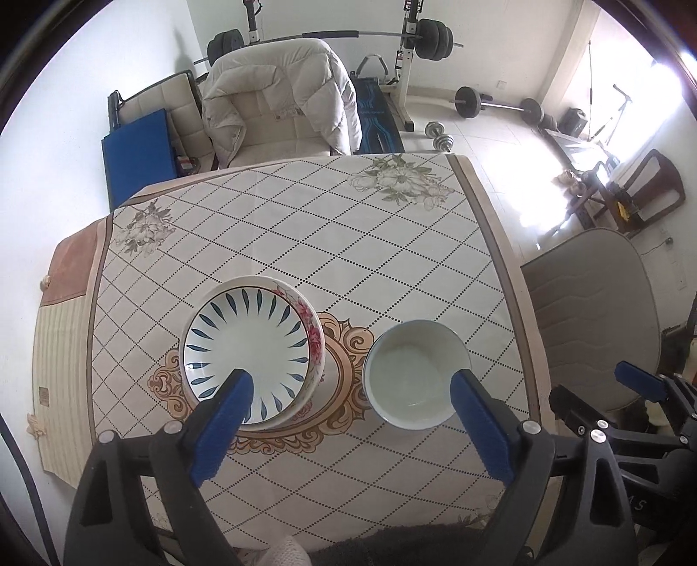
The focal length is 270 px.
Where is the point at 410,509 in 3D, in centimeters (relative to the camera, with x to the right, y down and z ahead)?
(8.5, 30.0, 28.0)

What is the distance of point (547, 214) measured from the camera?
1368 mm

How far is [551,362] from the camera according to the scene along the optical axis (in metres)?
0.493

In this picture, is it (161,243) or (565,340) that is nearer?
(161,243)

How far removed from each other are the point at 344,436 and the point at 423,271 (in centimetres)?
26.8

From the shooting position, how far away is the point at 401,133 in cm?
155.8

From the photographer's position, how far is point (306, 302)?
0.339 metres

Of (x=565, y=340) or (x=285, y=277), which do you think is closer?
(x=285, y=277)

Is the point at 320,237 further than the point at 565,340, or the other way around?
the point at 565,340

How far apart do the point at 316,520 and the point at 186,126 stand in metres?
1.292

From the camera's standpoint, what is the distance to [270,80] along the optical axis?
2.192ft

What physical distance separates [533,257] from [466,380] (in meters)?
1.548

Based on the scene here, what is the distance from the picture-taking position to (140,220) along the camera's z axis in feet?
1.463

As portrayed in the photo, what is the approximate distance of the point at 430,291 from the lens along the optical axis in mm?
392

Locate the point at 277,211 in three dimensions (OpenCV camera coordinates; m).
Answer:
(-0.128, -0.150, 0.440)

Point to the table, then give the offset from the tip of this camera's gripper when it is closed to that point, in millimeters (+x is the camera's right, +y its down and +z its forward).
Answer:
(306, 225), offset (-73, -153, 298)

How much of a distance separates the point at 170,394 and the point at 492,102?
285.5cm

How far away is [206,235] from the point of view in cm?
42.5
